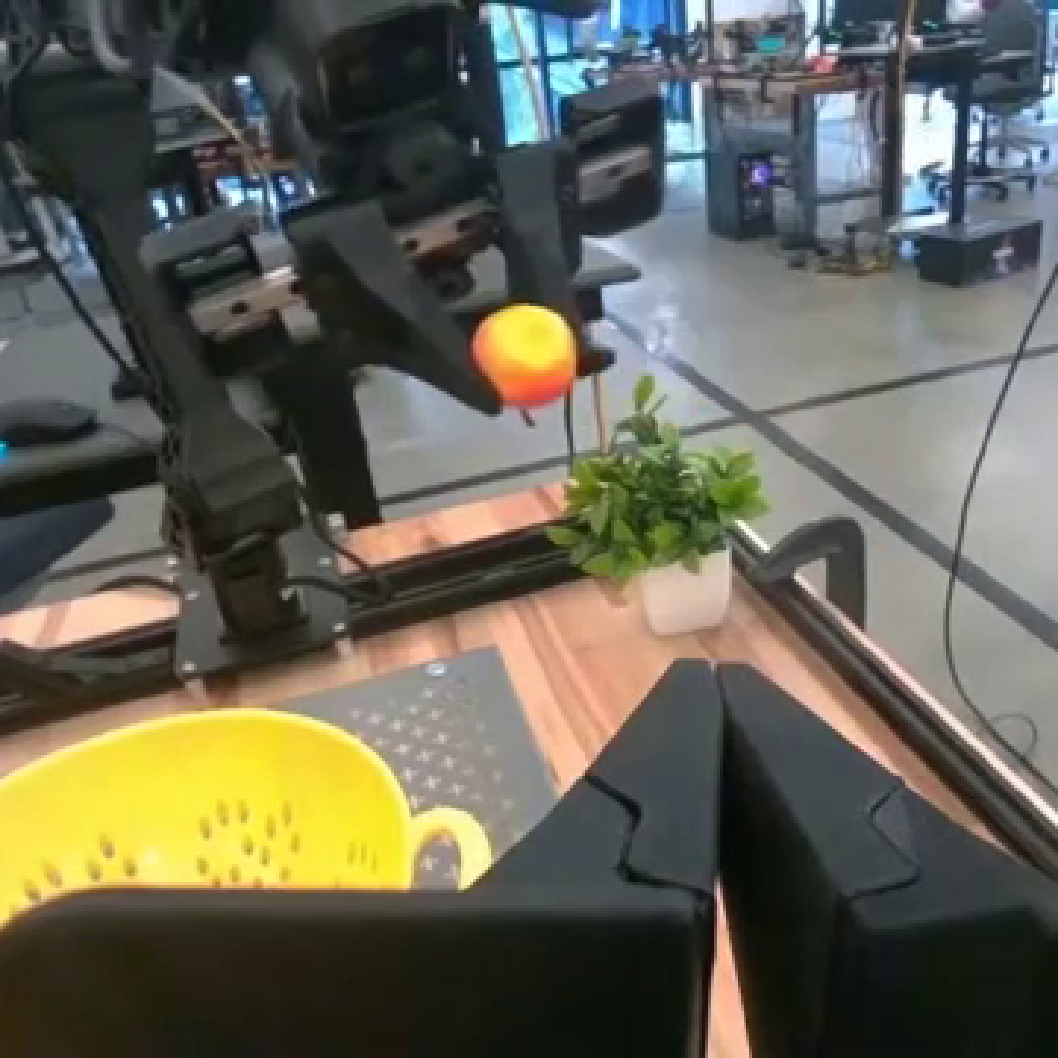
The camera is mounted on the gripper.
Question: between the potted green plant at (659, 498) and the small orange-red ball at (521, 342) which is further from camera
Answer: The potted green plant

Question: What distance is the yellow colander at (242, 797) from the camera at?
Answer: ~30.3 centimetres

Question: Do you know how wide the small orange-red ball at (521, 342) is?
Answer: ~2.8 centimetres

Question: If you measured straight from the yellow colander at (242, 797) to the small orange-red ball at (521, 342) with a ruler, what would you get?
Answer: ~16.9 centimetres

